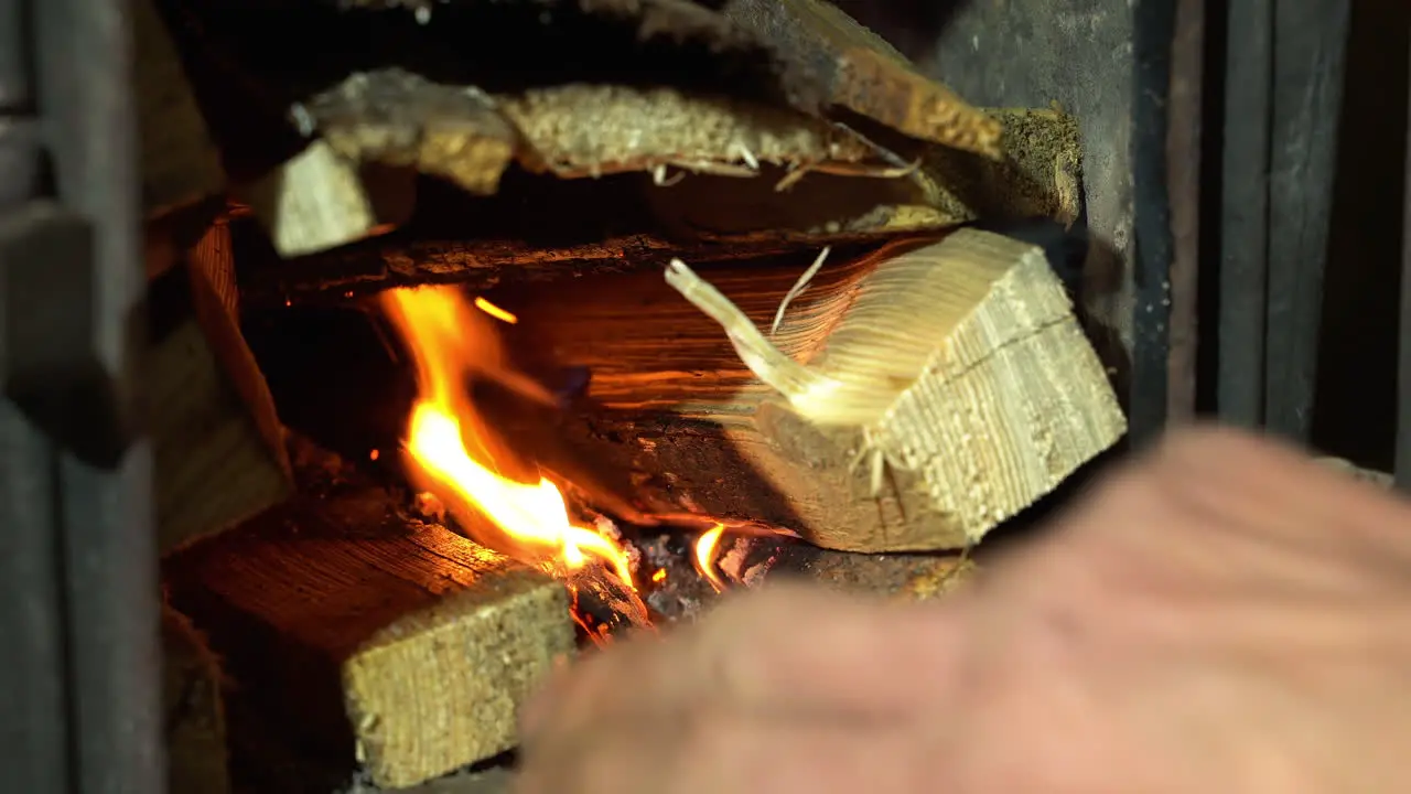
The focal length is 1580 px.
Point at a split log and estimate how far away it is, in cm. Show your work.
Pixel: (688, 217)
Edges: (247, 275), (1077, 167)
Span in pixels = √((1077 - 247)² + (275 - 167)²) = 837 px
True span ≈ 25.0 cm
Distance from the camera = focal length · true span / span in pixels = 1580 · 25.0 / 837 = 47.2 cm
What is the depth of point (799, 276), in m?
0.493
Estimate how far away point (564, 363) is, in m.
0.535
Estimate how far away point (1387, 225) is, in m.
0.523
